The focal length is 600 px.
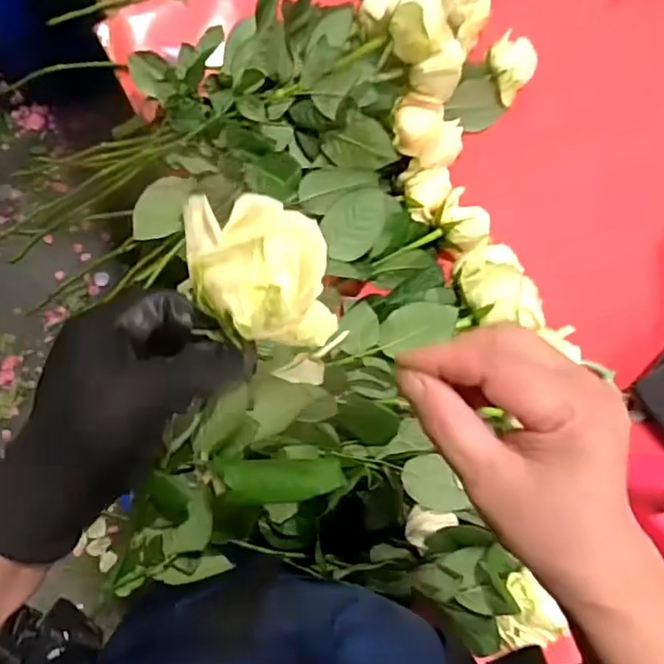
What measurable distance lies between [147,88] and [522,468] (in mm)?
547

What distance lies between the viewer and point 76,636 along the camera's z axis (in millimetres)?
263

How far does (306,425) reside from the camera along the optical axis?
53.8 cm

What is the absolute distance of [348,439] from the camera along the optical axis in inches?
21.62

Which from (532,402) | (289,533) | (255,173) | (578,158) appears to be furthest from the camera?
(578,158)

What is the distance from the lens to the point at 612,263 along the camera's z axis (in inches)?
29.36

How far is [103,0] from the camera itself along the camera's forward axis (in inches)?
27.67

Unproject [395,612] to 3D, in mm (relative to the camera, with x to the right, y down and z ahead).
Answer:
(38, 181, 374)

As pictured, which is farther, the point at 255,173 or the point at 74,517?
the point at 255,173

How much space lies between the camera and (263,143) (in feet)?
1.928

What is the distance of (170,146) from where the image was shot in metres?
0.606

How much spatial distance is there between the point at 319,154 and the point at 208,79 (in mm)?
130

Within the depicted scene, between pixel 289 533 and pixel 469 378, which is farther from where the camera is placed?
pixel 289 533

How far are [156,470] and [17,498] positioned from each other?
0.079 m

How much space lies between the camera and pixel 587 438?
0.245m

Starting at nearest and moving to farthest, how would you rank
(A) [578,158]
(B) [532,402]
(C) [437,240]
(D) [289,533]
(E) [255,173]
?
(B) [532,402], (D) [289,533], (E) [255,173], (C) [437,240], (A) [578,158]

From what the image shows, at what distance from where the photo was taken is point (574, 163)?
2.614ft

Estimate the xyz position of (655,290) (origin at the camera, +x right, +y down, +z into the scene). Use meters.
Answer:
(0.339, -0.038, 0.710)

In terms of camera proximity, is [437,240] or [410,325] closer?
[410,325]

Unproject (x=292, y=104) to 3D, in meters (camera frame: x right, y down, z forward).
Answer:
(-0.044, -0.212, 0.590)

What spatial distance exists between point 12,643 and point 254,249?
0.218m

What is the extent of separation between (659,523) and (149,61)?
64.7 centimetres
